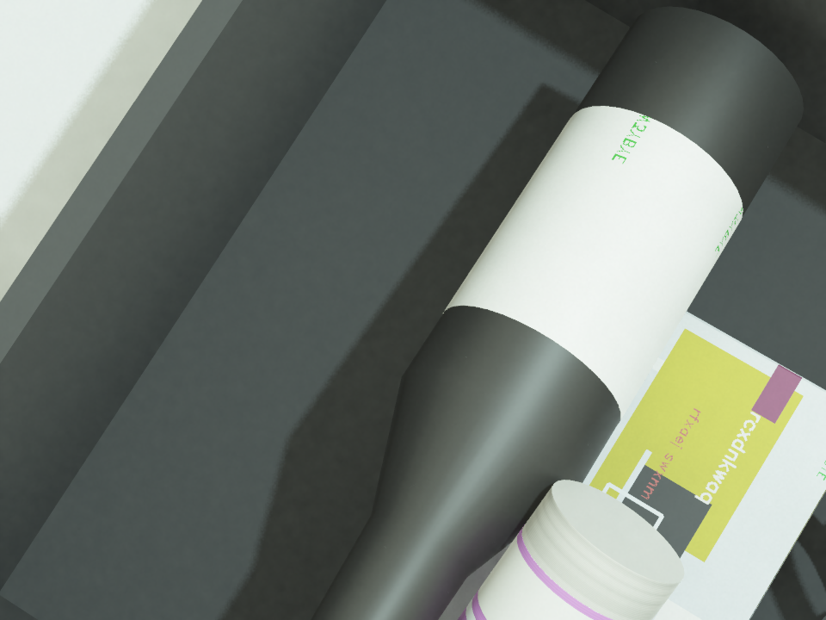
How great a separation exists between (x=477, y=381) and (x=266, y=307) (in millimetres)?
154

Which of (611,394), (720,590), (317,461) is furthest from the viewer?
(317,461)

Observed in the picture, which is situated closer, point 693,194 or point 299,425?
point 693,194

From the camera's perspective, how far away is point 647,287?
54.5cm

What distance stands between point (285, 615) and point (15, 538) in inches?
3.67

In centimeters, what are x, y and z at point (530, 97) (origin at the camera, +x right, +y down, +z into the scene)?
(4.1, -7.4, 67.6)

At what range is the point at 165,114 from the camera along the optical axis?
50.3 cm

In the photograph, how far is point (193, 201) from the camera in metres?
0.58

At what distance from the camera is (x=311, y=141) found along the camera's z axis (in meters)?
0.67

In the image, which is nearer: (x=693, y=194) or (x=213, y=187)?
(x=693, y=194)

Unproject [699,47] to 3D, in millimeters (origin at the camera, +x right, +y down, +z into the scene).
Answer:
(84, -77, 568)

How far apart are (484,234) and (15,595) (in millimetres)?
201

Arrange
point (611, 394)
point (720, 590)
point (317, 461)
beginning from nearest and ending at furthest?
point (611, 394), point (720, 590), point (317, 461)

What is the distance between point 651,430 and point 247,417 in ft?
0.48

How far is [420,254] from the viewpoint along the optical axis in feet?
2.19

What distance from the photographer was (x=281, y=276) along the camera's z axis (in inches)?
26.20

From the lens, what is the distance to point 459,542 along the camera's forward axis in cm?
52.6

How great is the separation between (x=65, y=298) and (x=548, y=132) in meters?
0.22

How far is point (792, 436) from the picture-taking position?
0.58 m

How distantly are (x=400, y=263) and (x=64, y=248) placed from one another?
189mm

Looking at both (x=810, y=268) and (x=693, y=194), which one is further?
(x=810, y=268)

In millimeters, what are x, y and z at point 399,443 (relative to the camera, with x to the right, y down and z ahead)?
(-4, 37, 537)

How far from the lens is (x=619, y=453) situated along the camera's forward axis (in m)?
0.59
